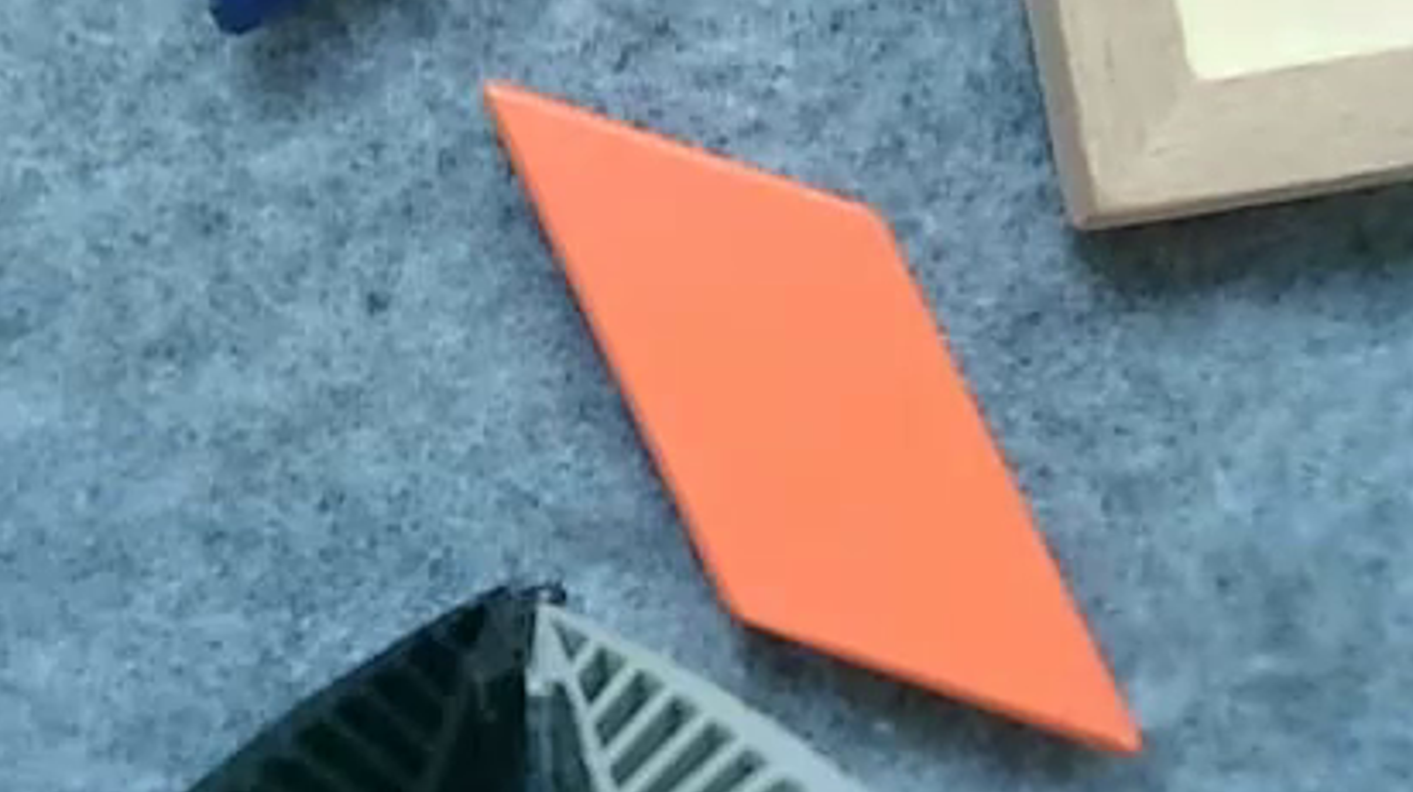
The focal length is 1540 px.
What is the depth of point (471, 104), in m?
0.134
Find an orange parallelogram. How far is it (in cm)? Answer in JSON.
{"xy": [811, 413], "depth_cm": 12.3}
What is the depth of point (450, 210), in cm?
13.4
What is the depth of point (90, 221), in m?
0.135
